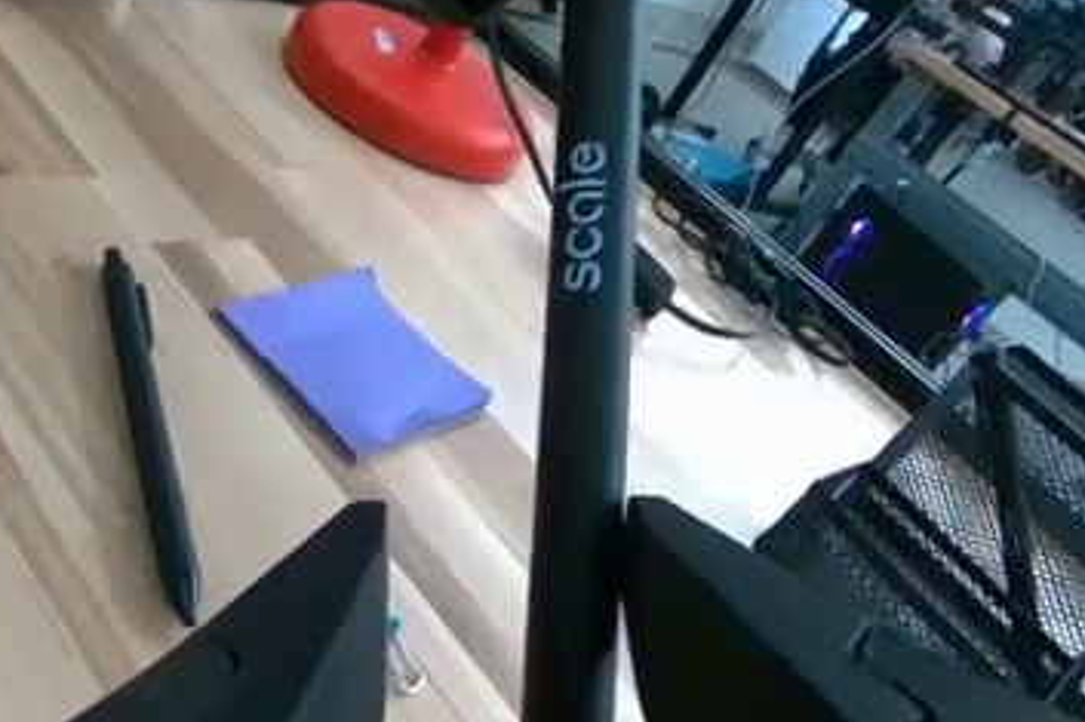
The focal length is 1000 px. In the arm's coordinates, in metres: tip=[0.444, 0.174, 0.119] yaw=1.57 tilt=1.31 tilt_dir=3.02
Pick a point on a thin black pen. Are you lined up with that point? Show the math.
Thin black pen: pixel (576, 339)
Where the gripper would land if lowered straight down: (522, 542)
Gap right in the picture: about -0.003 m
Gap up in the picture: about 0.010 m
Picture right, in the arm's axes = (cos(yaw), sin(yaw)) = (cos(1.57), sin(1.57)) = (0.001, 1.000)
Picture up, in the arm's axes = (-sin(yaw), cos(yaw)) = (-1.000, 0.001)
Move = gap right * picture right + gap up * picture up = -0.003 * (0.001, 1.000) + 0.010 * (-1.000, 0.001) = (-0.010, -0.003) m
New position = tip + move = (0.444, 0.174) + (-0.010, -0.003) = (0.434, 0.171) m
Distance to move = sqrt((-0.010)^2 + (-0.003)^2) = 0.010 m
Lined up (within 0.02 m)? 0.010 < 0.02, so yes
